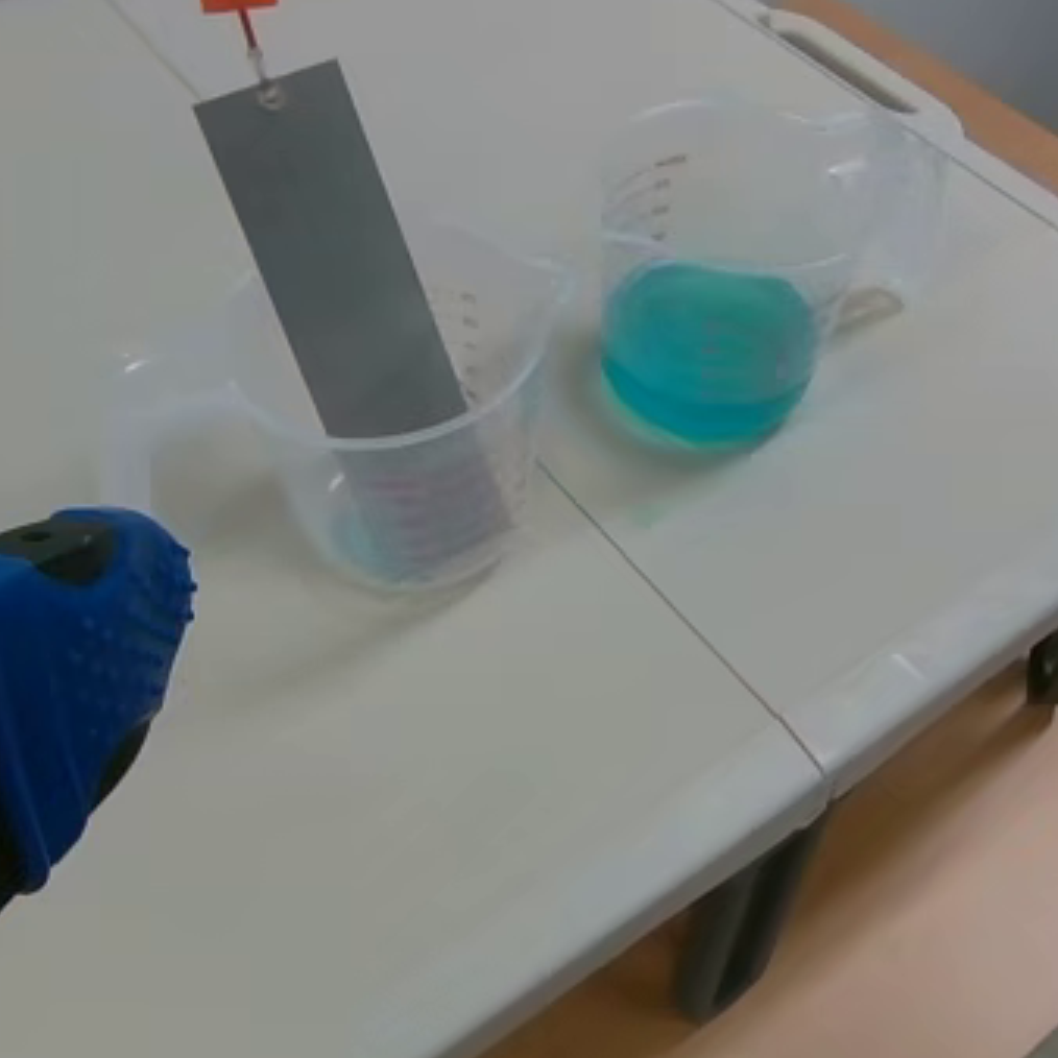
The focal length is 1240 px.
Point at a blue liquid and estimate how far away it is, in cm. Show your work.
Pixel: (708, 349)
Edge pixels: (602, 355), (815, 355)
Span in the image = 815 - 602 = 213 px
Physical span: about 7.4 cm
Depth = focal length * physical span / span in the image = 1240 * 7.4 / 213 = 43.1 cm
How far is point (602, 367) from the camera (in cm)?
43.3
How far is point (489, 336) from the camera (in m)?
0.393
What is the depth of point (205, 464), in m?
0.427
